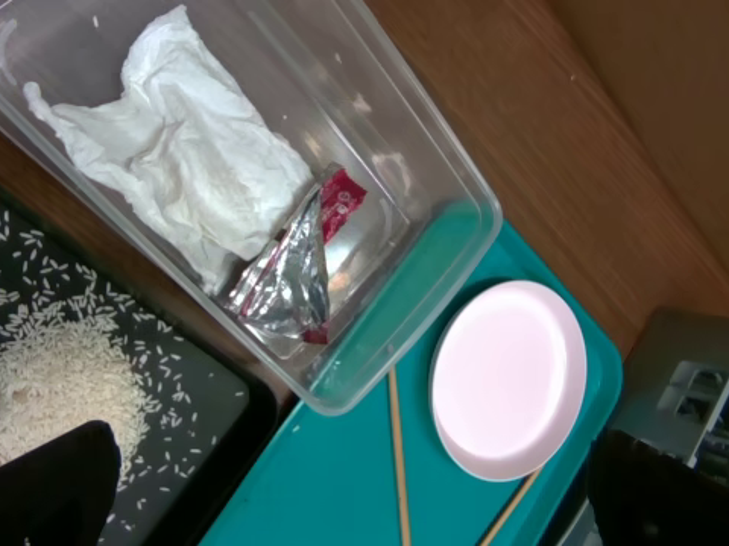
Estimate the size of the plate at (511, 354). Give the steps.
Physical size: about 18.8 cm
Edges: (508, 282), (508, 480)
Size in the image = 480 - 282 = 198 px
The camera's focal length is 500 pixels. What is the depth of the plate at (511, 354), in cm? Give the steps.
Distance = focal length * physical size / size in the image = 500 * 18.8 / 198 = 47.5 cm
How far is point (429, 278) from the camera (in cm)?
36.2
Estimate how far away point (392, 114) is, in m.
0.35
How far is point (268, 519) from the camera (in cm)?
37.9
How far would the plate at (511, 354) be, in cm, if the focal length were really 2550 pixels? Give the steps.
Distance = focal length * physical size / size in the image = 2550 * 18.8 / 198 = 242.1 cm
